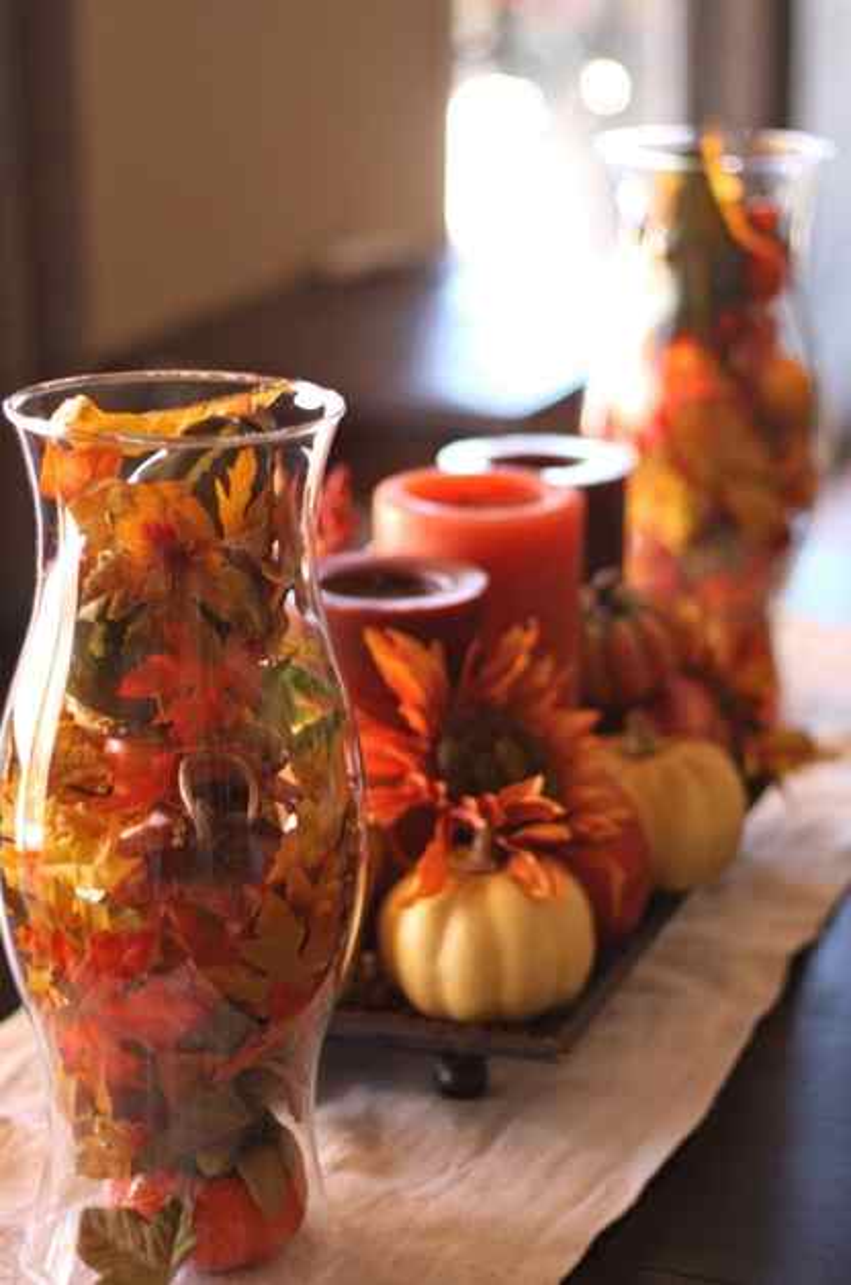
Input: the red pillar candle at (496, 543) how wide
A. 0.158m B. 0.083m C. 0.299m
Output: B
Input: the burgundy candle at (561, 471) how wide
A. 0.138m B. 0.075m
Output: B
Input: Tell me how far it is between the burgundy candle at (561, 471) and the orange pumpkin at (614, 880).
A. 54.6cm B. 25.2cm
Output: B
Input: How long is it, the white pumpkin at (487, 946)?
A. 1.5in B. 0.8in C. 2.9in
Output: C
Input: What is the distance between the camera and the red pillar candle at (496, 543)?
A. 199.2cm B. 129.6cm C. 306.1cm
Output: B
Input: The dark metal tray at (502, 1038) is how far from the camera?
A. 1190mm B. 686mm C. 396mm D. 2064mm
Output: A
